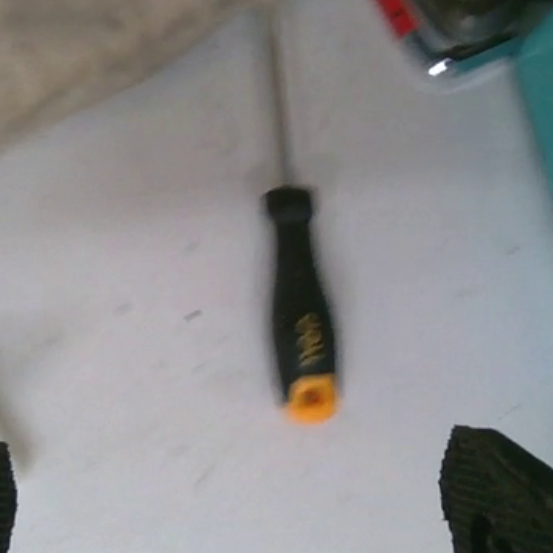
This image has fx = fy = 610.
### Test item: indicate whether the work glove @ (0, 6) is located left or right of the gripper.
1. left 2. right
1

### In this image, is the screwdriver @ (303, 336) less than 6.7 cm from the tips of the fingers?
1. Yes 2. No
2

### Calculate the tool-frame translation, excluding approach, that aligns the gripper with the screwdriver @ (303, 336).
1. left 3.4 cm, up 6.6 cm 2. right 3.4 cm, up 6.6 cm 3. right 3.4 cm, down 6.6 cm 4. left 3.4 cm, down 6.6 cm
3

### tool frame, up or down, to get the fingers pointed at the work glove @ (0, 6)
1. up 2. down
1

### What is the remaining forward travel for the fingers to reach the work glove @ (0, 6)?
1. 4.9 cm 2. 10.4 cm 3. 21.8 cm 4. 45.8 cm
3

